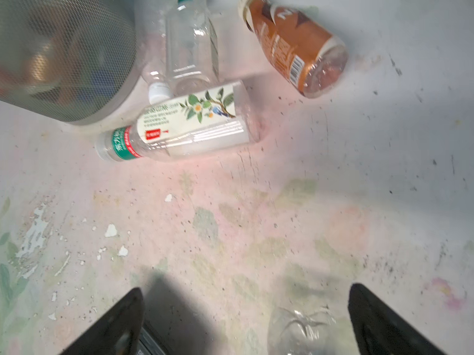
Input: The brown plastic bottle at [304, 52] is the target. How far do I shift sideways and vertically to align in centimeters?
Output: Right by 6.2 cm, then up by 9.6 cm.
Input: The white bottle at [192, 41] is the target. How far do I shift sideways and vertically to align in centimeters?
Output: Left by 6.0 cm, then up by 10.9 cm.
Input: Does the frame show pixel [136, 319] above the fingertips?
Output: No.
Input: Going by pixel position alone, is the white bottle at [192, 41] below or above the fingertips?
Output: Above.
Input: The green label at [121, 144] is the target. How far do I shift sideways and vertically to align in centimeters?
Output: Left by 15.0 cm, then up by 0.2 cm.
